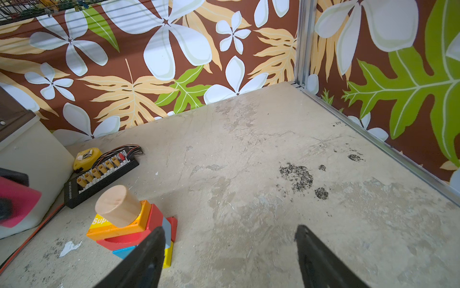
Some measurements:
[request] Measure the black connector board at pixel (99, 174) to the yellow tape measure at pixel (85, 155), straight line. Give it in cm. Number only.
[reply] 9.4
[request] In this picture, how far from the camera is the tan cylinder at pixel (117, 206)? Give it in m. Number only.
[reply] 0.151
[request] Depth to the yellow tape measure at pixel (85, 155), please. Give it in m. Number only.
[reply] 0.398
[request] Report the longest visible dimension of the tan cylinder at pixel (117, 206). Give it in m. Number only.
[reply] 0.041
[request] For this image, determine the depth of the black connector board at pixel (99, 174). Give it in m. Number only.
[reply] 0.350
